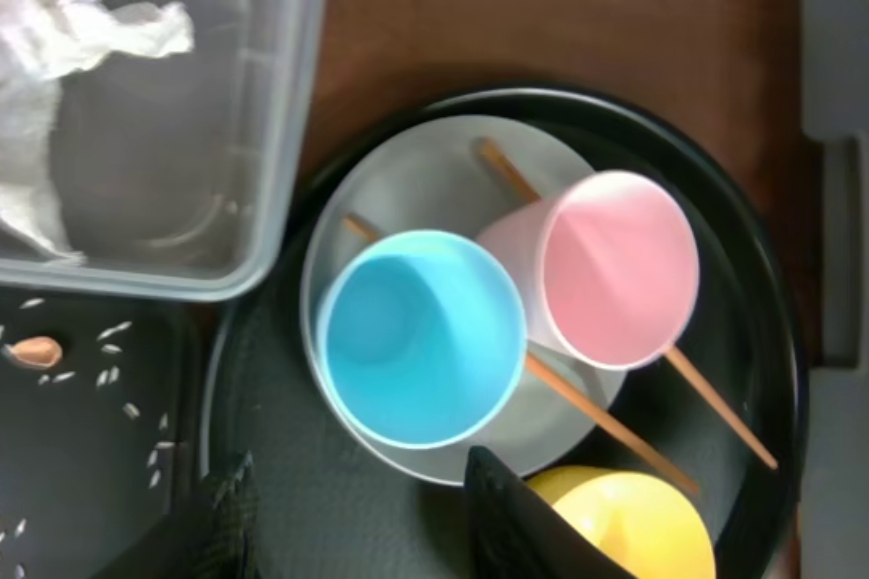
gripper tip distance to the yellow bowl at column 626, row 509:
24 centimeters.
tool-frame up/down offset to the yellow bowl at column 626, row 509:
Down by 15 centimeters.
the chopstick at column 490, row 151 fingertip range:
22 centimeters.
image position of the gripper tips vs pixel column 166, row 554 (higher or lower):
Higher.
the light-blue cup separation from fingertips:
18 centimeters.
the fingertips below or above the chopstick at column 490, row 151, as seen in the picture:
Below.
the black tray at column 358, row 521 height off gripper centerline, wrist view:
Down by 16 centimeters.
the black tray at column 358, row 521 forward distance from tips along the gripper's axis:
12 centimeters.
